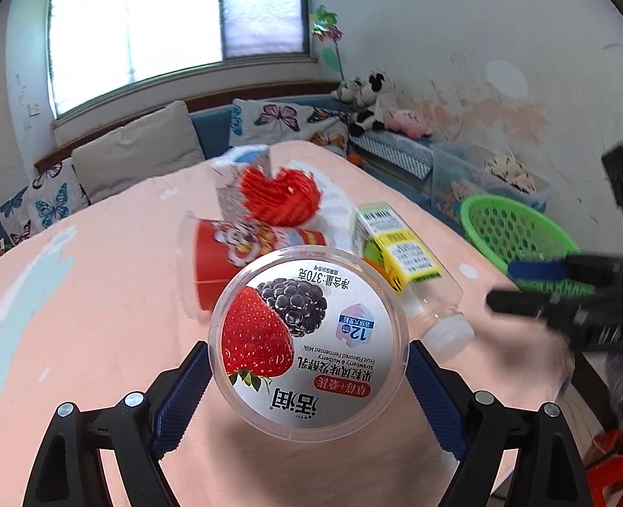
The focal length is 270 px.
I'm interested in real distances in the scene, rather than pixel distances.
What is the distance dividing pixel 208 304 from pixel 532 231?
55.9 centimetres

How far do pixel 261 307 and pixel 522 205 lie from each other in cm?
53.4

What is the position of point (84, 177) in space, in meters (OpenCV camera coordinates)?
(-1.020, -0.365, 0.864)

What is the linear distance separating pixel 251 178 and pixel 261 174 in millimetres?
15

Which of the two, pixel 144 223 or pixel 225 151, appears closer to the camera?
pixel 144 223

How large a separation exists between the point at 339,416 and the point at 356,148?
1449 mm

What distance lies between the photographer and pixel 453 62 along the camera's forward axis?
0.854 m

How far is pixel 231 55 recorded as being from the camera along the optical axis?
1560 mm

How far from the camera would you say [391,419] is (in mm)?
151

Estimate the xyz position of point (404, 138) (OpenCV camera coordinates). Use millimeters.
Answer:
(428, -533, 1120)

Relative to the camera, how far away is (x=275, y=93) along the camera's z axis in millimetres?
1453

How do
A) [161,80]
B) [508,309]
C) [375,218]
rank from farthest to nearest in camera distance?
1. [161,80]
2. [375,218]
3. [508,309]

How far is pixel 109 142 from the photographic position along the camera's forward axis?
865mm

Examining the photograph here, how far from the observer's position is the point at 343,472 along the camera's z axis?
0.124 meters

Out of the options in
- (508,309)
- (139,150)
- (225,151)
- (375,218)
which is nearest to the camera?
(508,309)

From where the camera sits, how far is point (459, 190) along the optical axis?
83.1 centimetres

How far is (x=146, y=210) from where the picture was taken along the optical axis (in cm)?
40.6

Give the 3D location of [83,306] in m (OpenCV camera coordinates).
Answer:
(-0.272, 0.057, 0.233)

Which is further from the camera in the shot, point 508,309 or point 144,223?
point 144,223

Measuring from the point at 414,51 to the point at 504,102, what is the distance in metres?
0.557

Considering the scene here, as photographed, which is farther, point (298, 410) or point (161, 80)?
point (161, 80)

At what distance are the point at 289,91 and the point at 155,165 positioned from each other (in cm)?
96.9

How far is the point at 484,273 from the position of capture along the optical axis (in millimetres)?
262
